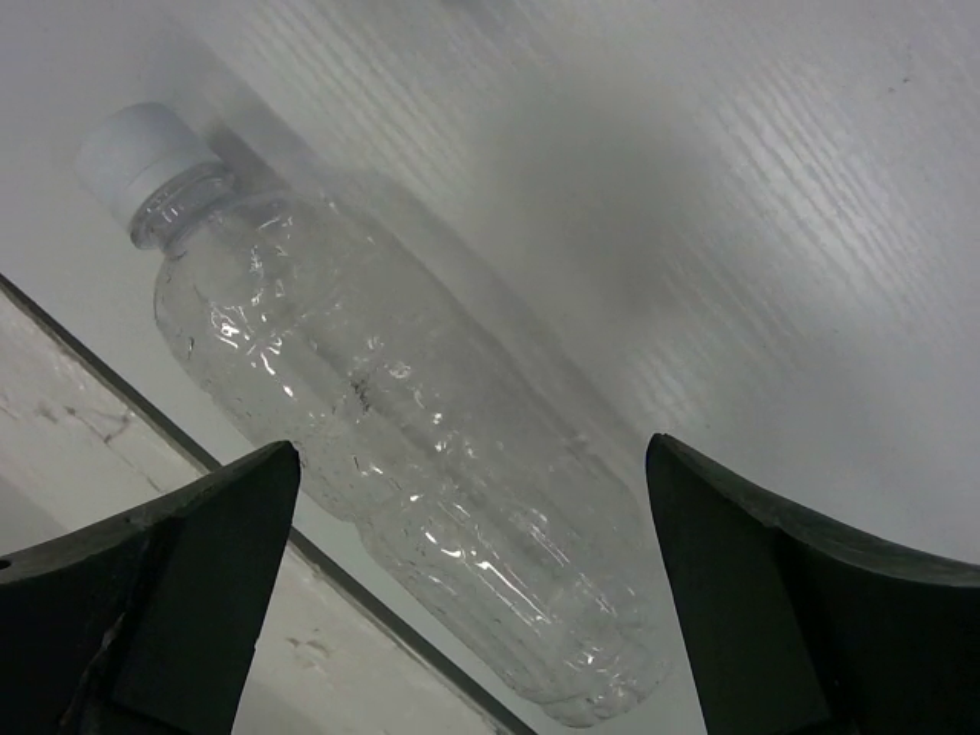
Input: Suppose the white cap at (144, 146) is dragged straight away from the bottle at (322, 284). Which way does it move in the camera's view, left or right?
Output: left
Input: Switching this landscape shot to portrait by rotating it 90 degrees to the left, is the bottle at (322, 284) above or below the white cap at (144, 146)?
Output: above
